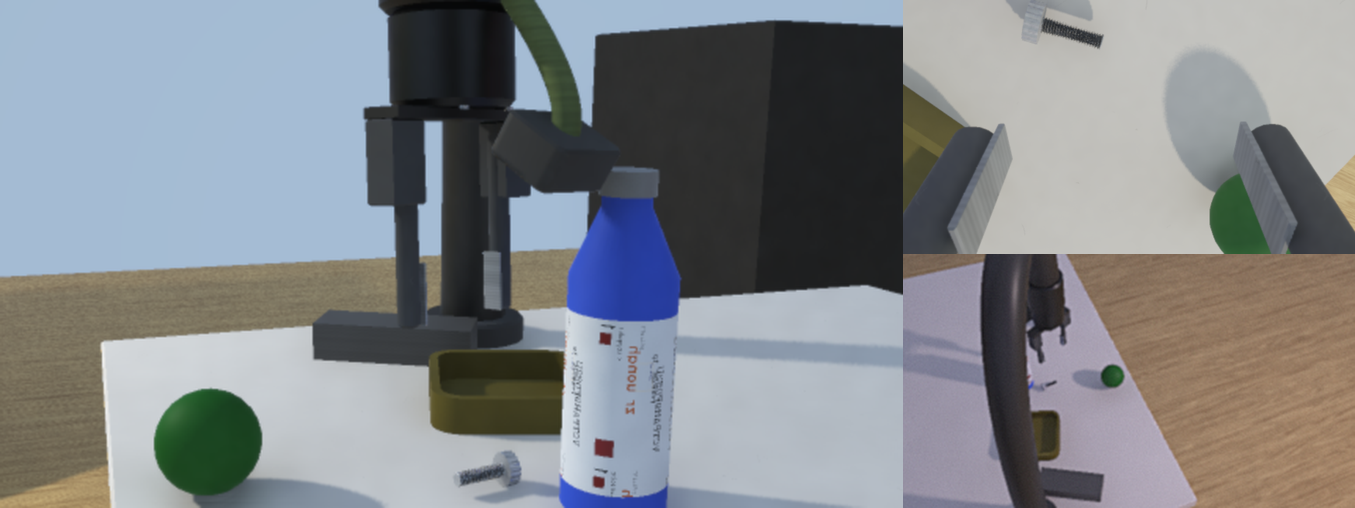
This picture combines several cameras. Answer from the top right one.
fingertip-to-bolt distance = 9.6 cm
